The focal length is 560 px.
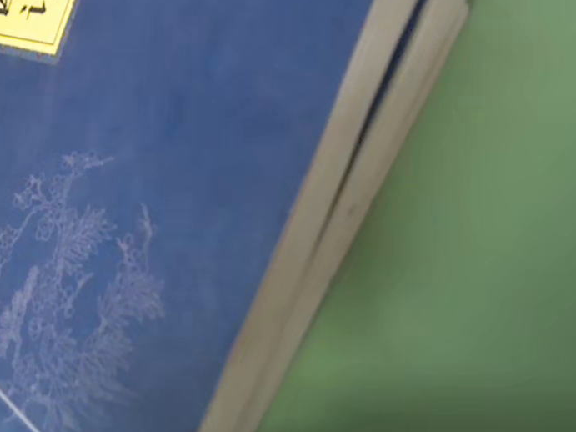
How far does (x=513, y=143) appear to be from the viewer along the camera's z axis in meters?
0.124

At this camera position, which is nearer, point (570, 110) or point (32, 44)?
point (570, 110)

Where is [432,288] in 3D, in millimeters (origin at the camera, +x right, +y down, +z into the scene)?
(24, 13, 119)

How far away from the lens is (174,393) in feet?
0.334

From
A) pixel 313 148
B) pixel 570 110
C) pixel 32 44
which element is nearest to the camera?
pixel 313 148

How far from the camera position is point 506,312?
4.50 inches

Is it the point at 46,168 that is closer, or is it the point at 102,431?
the point at 102,431

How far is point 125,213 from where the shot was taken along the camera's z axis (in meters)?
0.116

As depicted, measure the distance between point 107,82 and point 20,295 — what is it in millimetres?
53

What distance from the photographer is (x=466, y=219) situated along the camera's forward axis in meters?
0.122

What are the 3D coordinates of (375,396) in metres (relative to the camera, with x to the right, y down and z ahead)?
(0.014, 0.031, 0.115)

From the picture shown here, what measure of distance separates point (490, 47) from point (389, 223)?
0.126 ft

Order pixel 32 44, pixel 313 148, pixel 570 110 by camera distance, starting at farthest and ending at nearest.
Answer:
1. pixel 32 44
2. pixel 570 110
3. pixel 313 148

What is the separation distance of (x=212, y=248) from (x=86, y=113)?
5.0cm

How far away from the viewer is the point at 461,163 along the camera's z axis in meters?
0.126

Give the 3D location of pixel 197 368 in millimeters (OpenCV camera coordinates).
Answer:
(-16, 26, 102)

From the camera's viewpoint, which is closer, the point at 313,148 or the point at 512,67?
the point at 313,148

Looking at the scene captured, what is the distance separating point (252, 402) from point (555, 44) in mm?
84

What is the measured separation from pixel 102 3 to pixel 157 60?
0.027 metres

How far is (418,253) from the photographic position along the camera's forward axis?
12.2cm

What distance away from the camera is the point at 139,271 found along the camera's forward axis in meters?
0.112

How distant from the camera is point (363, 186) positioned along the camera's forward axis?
0.120 m
